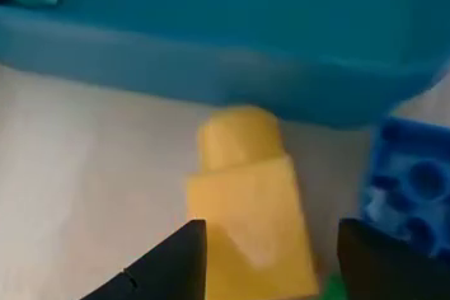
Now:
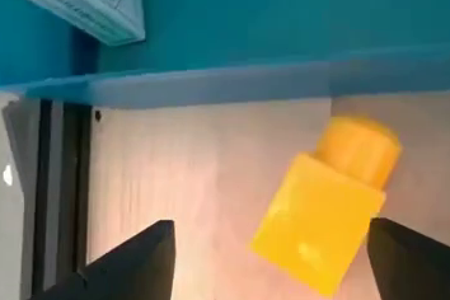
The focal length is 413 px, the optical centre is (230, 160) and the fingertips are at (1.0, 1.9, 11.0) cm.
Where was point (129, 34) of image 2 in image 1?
out of view
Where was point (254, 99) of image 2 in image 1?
[147, 90]
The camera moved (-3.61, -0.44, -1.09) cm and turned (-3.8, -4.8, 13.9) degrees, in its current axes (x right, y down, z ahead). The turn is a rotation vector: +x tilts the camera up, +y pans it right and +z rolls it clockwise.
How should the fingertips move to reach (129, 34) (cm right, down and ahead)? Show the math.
In image 1: out of view, so can't triangulate
Depth ≈ 18.4 cm
Right of the camera = (x - centre x) · depth / focal length = (129 - 230) · 18.4 / 413 = -4.5 cm
Down from the camera = (y - centre y) · depth / focal length = (34 - 160) · 18.4 / 413 = -5.6 cm
From the fingertips = (right, down, depth) - fingertips = (-4.5, -5.6, 18.4) - (1.0, 1.9, 11.0) = (-5.5, -7.5, 7.4) cm
If I closed now, would that point be between the fingertips? no
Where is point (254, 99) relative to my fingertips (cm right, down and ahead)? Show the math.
In image 1: (147, 90)
Lens distortion: small
Without the rotation = (147, 90) rotated by (3.8, 4.8, -13.9) degrees = (164, 81)
Parallax in x = 164 - 254 = -90 px
Pixels from centre = 164 - 230 = -66 px
Depth = (focal length · move right - pixels from centre · move ahead) / parallax = (413 · (-3.61) - (-66) · (-1.09)) / (-90) = (-1490.93 - 71.94) / (-90) = -1562.87 / (-90) = 17.4 cm
Right of the camera = (x - centre x) · depth / focal length = (254 - 230) · 17.4 / 413 = 1.0 cm
Down from the camera = (y - centre y) · depth / focal length = (99 - 160) · 17.4 / 413 = -2.6 cm
From the fingertips = (right, down, depth) - fingertips = (1.0, -2.6, 17.4) - (1.0, 1.9, 11.0) = (0.0, -4.5, 6.4) cm
If I closed now, would that point be between the fingertips? no
